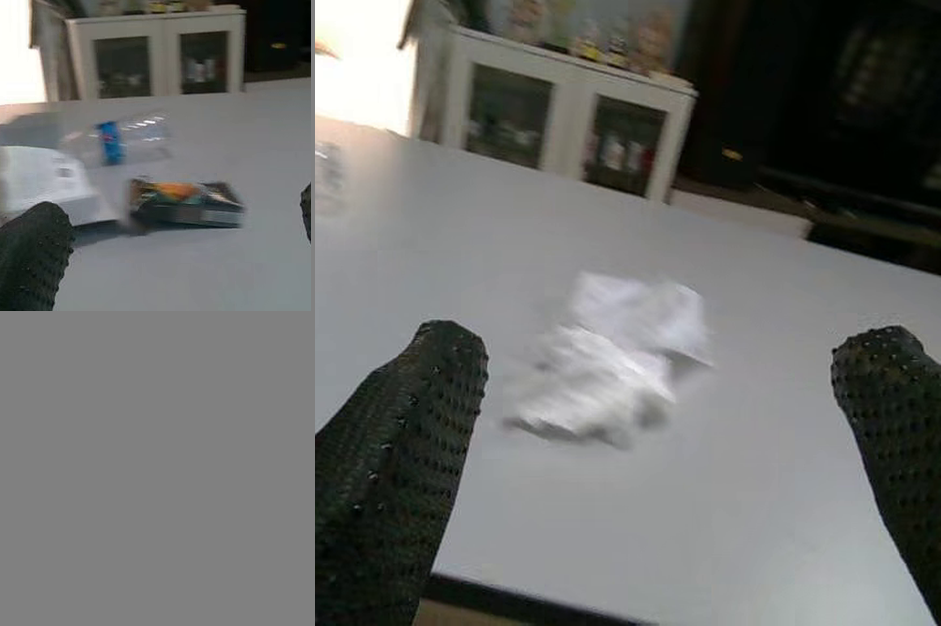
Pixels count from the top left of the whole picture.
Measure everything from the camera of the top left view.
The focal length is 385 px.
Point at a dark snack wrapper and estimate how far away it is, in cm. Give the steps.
Position in the image: (184, 203)
Edges: (129, 200), (242, 205)
Apparent size = √((242 - 129)² + (205 - 200)²) = 113 px
True size ≈ 9.4 cm
Depth = focal length · true size / apparent size = 385 · 9.4 / 113 = 32.0 cm
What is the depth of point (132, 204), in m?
0.314
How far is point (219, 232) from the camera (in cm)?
31.1
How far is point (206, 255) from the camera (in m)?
0.285
